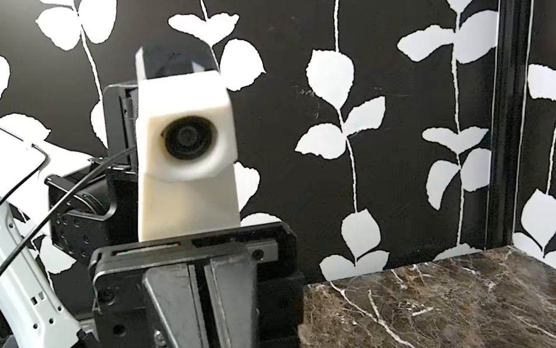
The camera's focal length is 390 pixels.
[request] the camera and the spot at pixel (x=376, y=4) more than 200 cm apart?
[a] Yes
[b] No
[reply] b
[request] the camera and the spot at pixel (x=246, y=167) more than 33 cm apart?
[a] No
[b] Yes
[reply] b
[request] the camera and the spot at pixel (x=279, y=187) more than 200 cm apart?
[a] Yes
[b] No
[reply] b
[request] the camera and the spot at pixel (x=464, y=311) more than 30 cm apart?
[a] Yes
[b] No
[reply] a
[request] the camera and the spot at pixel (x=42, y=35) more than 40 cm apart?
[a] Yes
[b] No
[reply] a
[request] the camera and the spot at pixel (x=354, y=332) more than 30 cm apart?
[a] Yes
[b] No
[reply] a
